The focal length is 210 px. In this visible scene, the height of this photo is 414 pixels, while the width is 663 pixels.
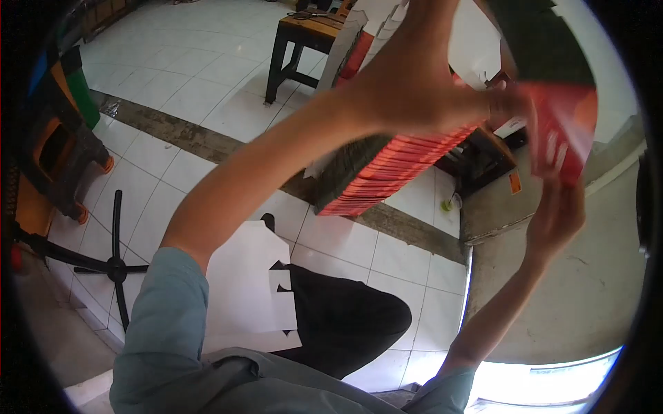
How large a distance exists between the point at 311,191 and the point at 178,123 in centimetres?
68.5

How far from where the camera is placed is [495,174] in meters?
0.834

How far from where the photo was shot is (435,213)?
97.7cm

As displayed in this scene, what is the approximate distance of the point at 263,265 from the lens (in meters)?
0.475

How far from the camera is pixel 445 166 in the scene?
1.106 metres

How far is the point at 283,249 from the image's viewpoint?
0.498 m

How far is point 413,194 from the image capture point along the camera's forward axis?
37.75 inches

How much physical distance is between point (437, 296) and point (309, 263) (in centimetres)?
61.2

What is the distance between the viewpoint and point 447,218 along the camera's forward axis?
1.002 meters

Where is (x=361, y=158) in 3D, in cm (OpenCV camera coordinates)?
(6.4, -9.7, 43.7)

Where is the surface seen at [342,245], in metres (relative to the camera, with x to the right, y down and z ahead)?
(0.042, 0.150, 0.758)

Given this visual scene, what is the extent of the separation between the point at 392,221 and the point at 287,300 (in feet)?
1.867

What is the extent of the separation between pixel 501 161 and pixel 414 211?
509 millimetres

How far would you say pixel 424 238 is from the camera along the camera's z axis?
0.905 meters

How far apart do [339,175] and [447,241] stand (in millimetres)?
747

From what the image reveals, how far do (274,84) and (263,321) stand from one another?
0.912 metres

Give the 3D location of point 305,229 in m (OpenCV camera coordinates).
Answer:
(-0.091, 0.089, 0.736)

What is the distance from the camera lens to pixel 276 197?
0.726 meters
